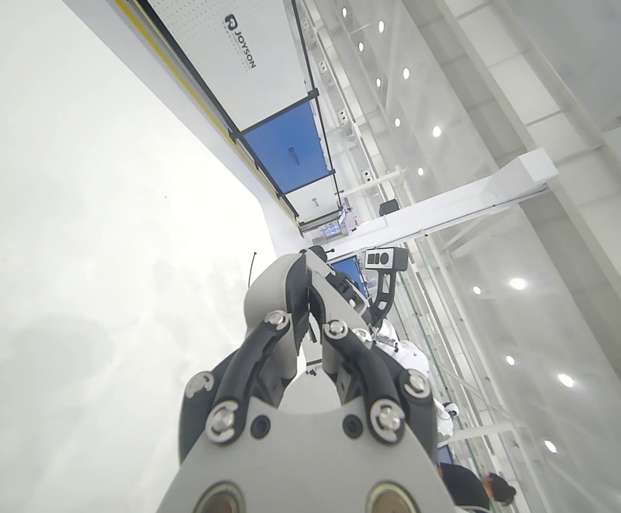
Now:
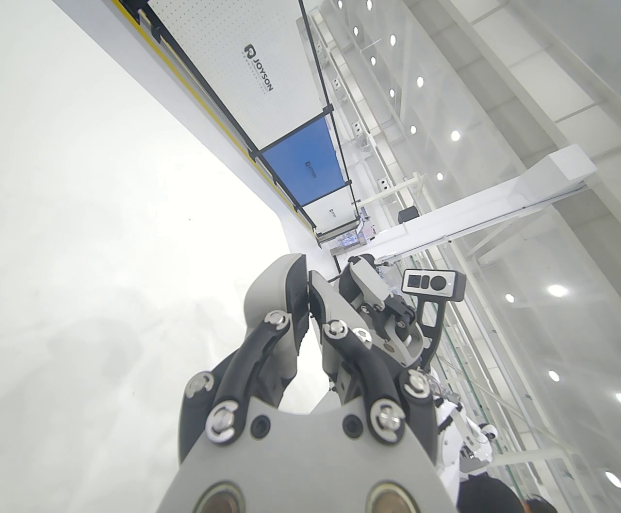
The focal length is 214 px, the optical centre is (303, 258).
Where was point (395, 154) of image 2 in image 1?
[379, 145]
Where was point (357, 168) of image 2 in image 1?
[341, 157]
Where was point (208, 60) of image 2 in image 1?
[184, 28]
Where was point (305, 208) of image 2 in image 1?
[288, 195]
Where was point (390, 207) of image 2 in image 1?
[372, 199]
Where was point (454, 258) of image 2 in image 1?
[430, 252]
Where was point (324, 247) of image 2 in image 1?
[307, 237]
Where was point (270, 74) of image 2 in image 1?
[253, 49]
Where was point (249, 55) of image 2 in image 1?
[230, 26]
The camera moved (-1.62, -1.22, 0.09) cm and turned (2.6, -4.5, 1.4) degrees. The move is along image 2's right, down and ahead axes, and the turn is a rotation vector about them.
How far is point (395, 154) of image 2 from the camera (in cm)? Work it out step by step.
Match in image 1: (379, 145)
Lens distortion: small
Without the rotation = (379, 145) rotated by (-2.6, 4.5, -1.4) degrees = (394, 152)
Disparity in y = 152 - 154 = -2 px, too small to triangulate
Depth ~ 441.9 cm
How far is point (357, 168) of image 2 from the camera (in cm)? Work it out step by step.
Match in image 1: (341, 157)
Lens distortion: small
Without the rotation = (341, 157) rotated by (-2.6, 4.5, -1.4) degrees = (355, 166)
Disparity in x = 355 - 357 = -2 px, too small to triangulate
Depth ~ 437.9 cm
